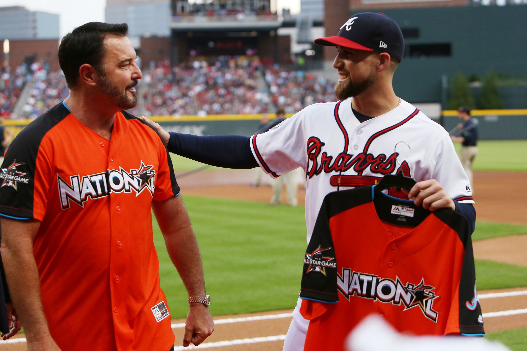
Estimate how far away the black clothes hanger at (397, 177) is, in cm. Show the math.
Endpoints: (373, 192), (409, 166)
Actual span ≈ 18.5 cm
Span in pixels = √((409 − 373)² + (192 − 166)²) = 44 px
Focal length ≈ 530 px
Distance from the camera = focal length × actual span ÷ span in pixels = 530 × 18.5 ÷ 44 = 222.8 cm
